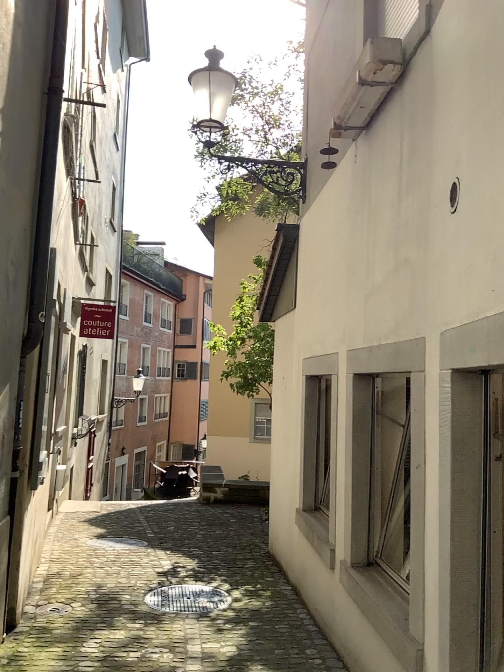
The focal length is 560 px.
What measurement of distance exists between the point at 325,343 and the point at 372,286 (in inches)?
40.5

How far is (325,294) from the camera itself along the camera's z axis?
14.2 ft

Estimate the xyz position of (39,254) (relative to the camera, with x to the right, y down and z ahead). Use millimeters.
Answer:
(-1389, -516, 3641)

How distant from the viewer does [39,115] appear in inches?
139

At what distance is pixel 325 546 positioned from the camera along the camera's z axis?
13.2ft

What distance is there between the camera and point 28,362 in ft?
12.3

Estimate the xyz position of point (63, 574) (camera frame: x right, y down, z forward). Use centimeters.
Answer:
(-167, 212, 493)

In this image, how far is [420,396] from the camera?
8.08 ft

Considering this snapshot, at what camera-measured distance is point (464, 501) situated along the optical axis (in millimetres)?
2031

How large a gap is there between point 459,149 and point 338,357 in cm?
198

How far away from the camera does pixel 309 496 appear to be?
4.98 metres

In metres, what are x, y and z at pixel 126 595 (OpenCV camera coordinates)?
(-1.02, 2.11, 4.52)

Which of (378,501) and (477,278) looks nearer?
(477,278)

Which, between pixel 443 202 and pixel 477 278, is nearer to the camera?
pixel 477 278

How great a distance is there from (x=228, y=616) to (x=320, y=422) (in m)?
1.70

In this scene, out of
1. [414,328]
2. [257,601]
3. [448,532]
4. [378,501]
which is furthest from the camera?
[257,601]

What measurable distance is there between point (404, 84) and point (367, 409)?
1.93m

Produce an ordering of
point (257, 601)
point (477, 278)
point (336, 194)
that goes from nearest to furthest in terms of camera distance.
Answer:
point (477, 278)
point (336, 194)
point (257, 601)

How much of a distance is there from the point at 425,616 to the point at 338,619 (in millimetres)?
1435

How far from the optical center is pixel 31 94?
3.34 metres

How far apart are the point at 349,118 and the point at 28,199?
6.55 feet

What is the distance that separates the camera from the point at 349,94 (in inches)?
124
